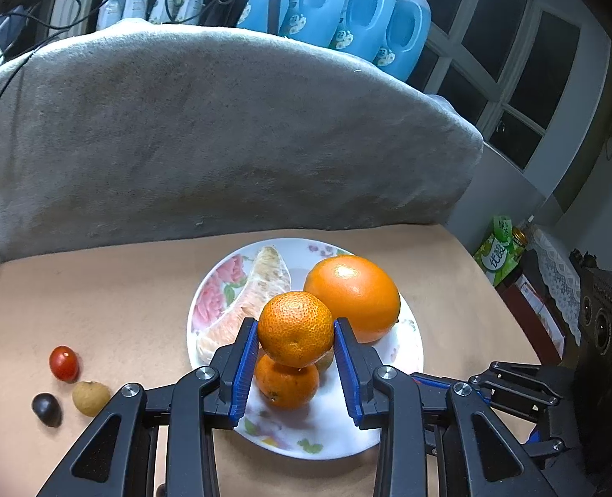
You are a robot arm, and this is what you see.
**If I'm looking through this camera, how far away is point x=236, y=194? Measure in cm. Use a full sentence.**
Measured from the camera, point x=236, y=194 is 21.6 cm away.

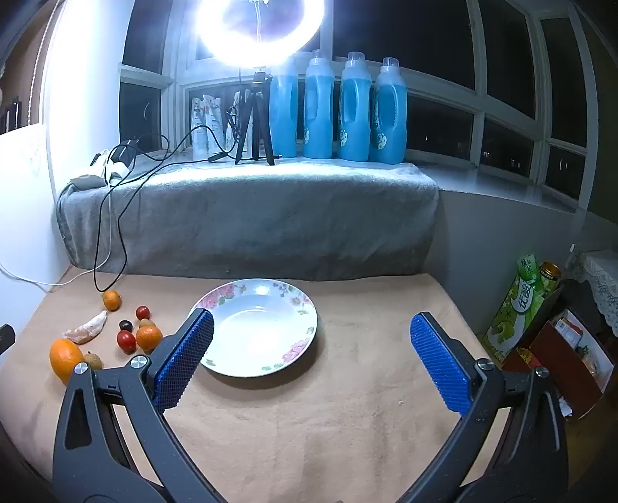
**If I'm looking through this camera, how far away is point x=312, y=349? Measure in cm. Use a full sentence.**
Measured from the camera, point x=312, y=349 is 28.6 cm away.

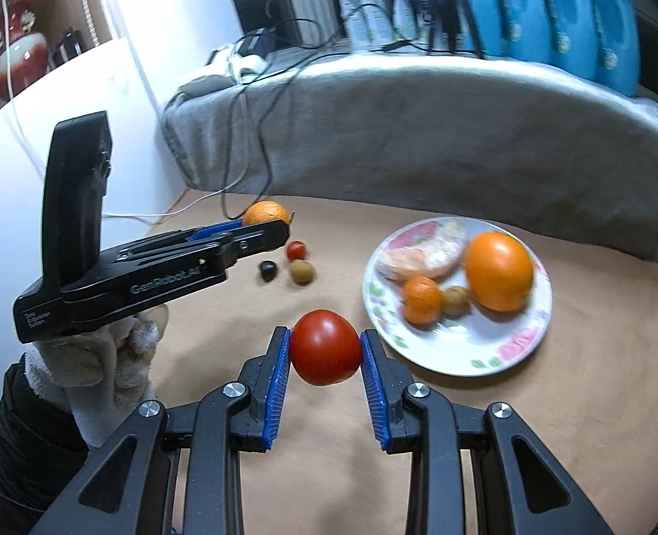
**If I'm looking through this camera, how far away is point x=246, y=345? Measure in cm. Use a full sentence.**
Measured from the camera, point x=246, y=345 is 26.7 cm away.

